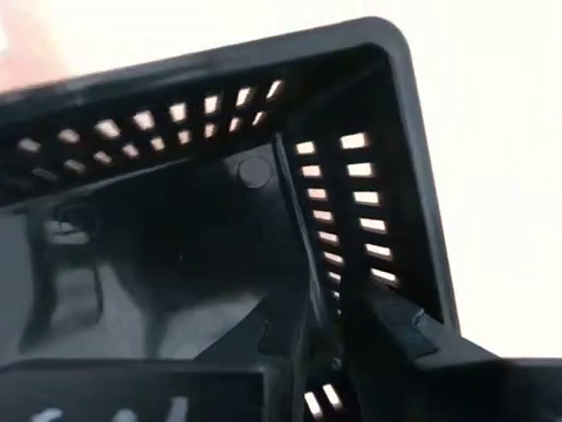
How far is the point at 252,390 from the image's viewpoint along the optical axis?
0.04m

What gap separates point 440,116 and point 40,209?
145mm

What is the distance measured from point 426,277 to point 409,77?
4.5 cm

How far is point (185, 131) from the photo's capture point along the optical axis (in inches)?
4.13

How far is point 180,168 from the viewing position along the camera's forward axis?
0.418 ft

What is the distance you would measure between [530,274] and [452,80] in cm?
9.6

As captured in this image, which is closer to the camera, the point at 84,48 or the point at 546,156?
the point at 84,48

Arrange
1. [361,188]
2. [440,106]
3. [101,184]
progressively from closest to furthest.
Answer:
[361,188] → [101,184] → [440,106]

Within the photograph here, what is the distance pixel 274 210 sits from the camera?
136mm

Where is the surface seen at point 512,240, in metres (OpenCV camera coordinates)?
(0.103, 0.013, 0.164)

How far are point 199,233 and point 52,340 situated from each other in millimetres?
58

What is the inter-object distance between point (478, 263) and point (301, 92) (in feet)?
0.39

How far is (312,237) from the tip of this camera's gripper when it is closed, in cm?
3.1

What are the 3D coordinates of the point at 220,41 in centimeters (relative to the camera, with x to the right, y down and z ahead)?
(-1.9, -5.5, 12.4)

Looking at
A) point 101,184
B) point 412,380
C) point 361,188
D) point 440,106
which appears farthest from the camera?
point 440,106

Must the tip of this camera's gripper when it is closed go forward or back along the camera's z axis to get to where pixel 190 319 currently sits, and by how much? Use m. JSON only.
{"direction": "forward", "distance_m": 0.026}

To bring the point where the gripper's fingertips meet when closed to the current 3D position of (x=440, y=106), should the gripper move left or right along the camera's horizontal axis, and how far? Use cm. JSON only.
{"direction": "right", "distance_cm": 4.8}

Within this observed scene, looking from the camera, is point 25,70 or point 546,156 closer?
point 25,70

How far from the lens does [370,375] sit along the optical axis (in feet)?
0.27

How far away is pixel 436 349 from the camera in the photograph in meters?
0.06

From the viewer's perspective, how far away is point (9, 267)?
0.12 metres

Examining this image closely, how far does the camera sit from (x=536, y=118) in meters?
0.16

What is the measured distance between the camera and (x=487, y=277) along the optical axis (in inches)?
6.44

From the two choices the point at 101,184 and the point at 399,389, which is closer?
the point at 399,389

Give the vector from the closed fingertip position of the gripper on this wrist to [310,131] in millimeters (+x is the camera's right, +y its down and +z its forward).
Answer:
(-5, -43, 8)

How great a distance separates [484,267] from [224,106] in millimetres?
136

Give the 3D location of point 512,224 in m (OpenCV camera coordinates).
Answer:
(0.102, 0.006, 0.163)
